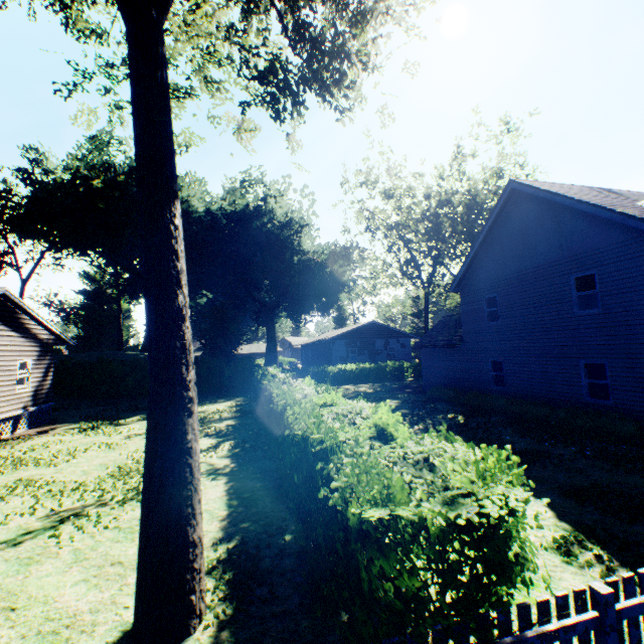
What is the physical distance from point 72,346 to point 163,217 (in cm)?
8017

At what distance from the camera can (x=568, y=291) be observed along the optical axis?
13.6 m

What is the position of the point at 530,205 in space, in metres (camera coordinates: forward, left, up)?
(15.21, -9.86, 5.49)

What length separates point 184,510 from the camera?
13.4 ft

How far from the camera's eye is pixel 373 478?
10.2 feet

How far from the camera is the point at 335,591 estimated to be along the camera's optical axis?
124 inches

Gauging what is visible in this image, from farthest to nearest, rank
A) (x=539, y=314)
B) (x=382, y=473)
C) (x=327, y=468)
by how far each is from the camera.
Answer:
(x=539, y=314)
(x=327, y=468)
(x=382, y=473)

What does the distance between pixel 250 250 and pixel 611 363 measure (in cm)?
3340

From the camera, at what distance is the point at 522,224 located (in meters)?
15.7

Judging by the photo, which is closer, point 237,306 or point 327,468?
point 327,468

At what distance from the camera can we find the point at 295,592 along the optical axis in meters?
4.59

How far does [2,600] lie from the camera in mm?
4660

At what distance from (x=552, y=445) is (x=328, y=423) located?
31.1ft

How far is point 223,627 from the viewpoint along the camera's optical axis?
404 centimetres

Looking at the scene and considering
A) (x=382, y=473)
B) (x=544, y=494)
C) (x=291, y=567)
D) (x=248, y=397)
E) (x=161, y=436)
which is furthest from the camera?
(x=248, y=397)

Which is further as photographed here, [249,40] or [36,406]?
[36,406]

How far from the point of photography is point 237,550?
557 cm

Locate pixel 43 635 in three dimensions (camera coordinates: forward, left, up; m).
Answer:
(4.03, 3.48, -3.92)

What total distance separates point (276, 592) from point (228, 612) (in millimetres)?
666

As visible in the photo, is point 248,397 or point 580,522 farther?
point 248,397

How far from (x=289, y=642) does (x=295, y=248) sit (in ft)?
129

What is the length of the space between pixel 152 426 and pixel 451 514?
144 inches

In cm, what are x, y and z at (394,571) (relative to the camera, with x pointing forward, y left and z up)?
(245, -55, -189)
